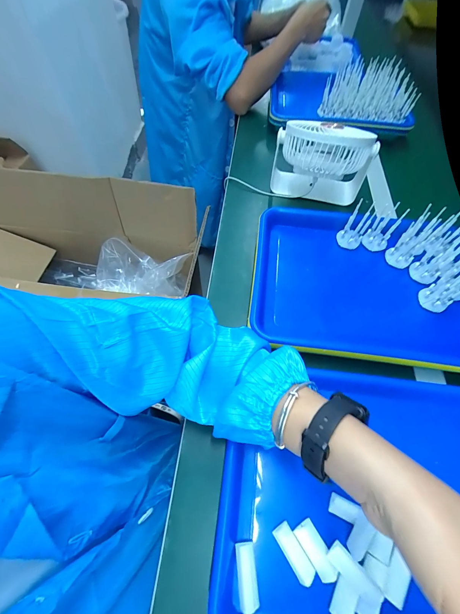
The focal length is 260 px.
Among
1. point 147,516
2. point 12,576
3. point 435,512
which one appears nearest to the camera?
point 435,512

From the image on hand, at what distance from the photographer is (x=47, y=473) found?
195mm

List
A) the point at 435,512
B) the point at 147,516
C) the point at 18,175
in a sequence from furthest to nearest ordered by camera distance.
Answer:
the point at 18,175
the point at 147,516
the point at 435,512

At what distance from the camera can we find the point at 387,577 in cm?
24.4

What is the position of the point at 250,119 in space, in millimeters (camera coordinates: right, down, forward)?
(54, -490, 686)

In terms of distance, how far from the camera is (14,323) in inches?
6.78

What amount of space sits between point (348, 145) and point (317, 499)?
18.67 inches

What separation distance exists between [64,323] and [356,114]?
749 millimetres

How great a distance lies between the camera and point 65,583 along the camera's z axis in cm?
18.9

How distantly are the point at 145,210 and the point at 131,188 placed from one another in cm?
6.9

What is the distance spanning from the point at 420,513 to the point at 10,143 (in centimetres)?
163.7

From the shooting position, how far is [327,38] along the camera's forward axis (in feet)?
2.85

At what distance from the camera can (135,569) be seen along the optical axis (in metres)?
0.28

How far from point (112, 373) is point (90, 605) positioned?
0.659 feet

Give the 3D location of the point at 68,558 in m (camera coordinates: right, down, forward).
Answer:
(-0.126, 0.196, 0.206)

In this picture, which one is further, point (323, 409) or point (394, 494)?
point (323, 409)

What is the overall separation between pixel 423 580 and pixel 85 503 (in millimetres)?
237

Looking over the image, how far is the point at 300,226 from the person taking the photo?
17.77 inches

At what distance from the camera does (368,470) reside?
0.16m

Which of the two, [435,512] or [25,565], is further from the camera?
[25,565]

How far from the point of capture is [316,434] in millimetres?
189

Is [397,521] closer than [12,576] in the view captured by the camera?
Yes

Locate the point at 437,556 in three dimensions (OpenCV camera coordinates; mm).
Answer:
(100, 120, 127)
